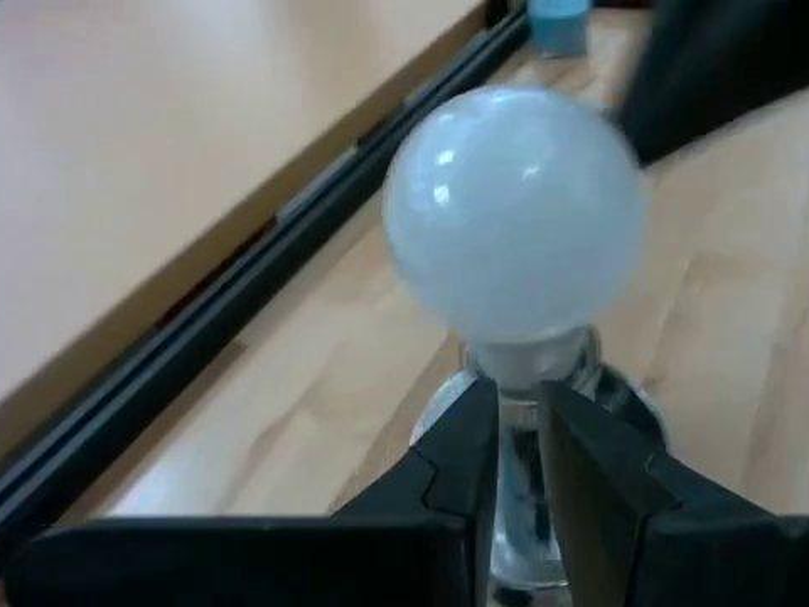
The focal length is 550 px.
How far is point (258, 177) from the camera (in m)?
0.371
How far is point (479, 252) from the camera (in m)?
0.106
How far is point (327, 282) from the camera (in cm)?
30.4
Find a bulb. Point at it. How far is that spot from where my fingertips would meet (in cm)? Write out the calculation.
Where the fingertips would meet: at (518, 404), depth ≈ 11.0 cm
Bulb: at (518, 203), depth ≈ 10.3 cm
Forward = object depth - fingertip depth = 10.3 - 11.0 = -0.7 cm
Right of the fingertips ≈ -0.1 cm
Down from the fingertips ≈ -3.9 cm
Straight-line distance = √(forward² + right² + down²) = √((-0.7)² + (-0.1)² + (-3.9)²) = 4.0 cm
